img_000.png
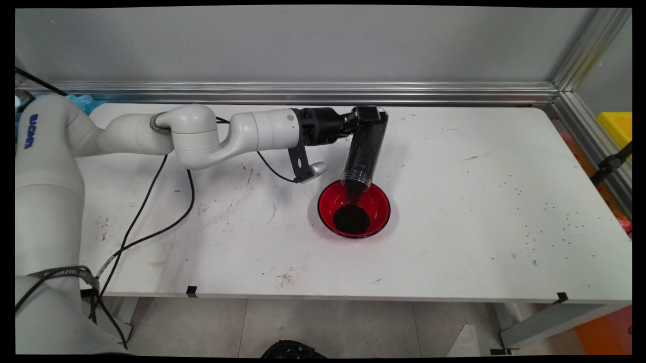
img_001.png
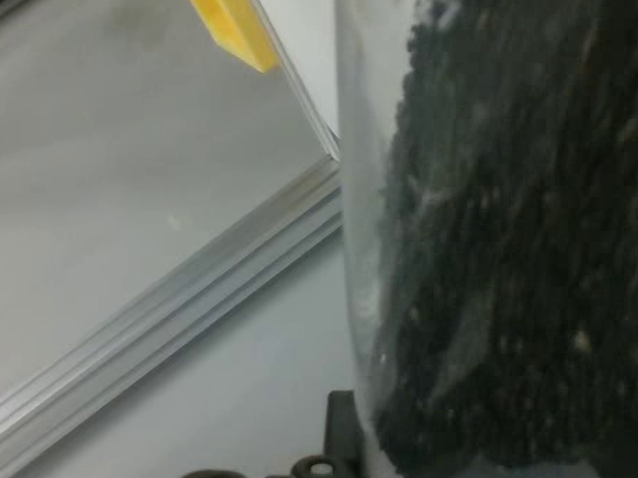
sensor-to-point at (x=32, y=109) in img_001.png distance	145.8 cm.
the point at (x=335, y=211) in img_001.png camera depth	99.2 cm.
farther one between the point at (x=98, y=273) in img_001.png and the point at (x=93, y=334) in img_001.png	The point at (x=98, y=273) in img_001.png.
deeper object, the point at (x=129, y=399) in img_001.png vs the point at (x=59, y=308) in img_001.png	The point at (x=59, y=308) in img_001.png.
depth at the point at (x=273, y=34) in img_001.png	85.9 cm.
